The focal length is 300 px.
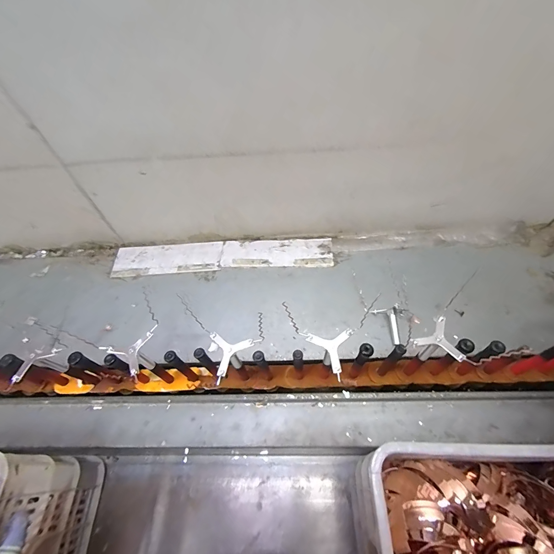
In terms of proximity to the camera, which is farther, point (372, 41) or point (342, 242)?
point (342, 242)

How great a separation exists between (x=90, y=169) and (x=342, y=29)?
54.6cm

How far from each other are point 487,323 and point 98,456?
3.073 feet

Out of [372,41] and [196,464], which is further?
[196,464]

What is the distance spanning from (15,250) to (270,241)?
2.420ft

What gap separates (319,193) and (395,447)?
527 mm

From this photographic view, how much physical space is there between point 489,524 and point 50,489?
2.345 ft

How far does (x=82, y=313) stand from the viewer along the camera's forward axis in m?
0.75

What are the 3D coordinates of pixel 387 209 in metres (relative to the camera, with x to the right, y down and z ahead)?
(0.277, -0.168, 0.752)

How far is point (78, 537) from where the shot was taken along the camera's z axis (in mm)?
606

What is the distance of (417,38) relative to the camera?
1.606ft

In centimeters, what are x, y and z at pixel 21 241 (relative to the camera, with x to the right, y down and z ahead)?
(-72.1, -9.9, 84.4)

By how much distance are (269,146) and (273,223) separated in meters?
0.22

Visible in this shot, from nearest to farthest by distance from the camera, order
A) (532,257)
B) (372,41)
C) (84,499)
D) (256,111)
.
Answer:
(372,41), (256,111), (84,499), (532,257)

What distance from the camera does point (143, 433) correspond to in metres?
0.58

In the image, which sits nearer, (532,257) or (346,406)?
(346,406)

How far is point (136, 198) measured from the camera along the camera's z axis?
72.5 centimetres

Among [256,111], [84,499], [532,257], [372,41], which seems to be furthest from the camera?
[532,257]

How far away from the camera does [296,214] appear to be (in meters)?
0.76

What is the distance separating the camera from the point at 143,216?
0.78 meters

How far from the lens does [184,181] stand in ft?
2.29

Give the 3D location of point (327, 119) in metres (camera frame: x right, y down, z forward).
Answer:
(0.093, -0.291, 0.553)

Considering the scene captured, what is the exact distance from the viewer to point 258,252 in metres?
0.81
